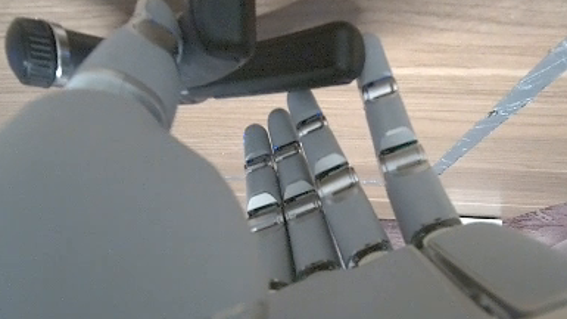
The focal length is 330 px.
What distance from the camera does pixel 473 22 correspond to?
16.1cm

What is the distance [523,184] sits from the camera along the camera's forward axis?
38.5 cm

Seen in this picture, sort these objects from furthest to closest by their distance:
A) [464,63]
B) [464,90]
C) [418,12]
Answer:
[464,90] > [464,63] > [418,12]

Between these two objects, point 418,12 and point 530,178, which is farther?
point 530,178

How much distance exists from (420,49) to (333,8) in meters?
0.055

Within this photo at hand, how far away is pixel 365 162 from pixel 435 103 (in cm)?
13.1

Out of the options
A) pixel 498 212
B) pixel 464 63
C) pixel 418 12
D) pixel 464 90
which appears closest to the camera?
pixel 418 12

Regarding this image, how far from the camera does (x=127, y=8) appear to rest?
173mm

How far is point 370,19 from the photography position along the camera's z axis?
16.6 centimetres

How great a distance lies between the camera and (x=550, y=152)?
0.959 feet

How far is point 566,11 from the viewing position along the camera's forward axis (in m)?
0.150

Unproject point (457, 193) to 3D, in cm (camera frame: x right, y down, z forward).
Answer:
(24.3, 4.4, 44.6)

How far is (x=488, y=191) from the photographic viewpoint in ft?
1.400

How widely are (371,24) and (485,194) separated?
0.378 metres

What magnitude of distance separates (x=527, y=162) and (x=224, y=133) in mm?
299

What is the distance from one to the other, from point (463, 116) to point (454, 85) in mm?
48

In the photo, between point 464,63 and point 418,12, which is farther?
point 464,63

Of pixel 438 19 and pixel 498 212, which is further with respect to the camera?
pixel 498 212

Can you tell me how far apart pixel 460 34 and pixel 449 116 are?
9.2cm

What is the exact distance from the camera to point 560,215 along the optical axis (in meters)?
0.564

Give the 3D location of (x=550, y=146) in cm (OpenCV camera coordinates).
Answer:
(23.3, -1.0, 28.0)

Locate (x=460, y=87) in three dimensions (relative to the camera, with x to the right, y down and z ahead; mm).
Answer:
(113, -41, 210)

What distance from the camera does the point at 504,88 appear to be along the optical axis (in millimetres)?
208
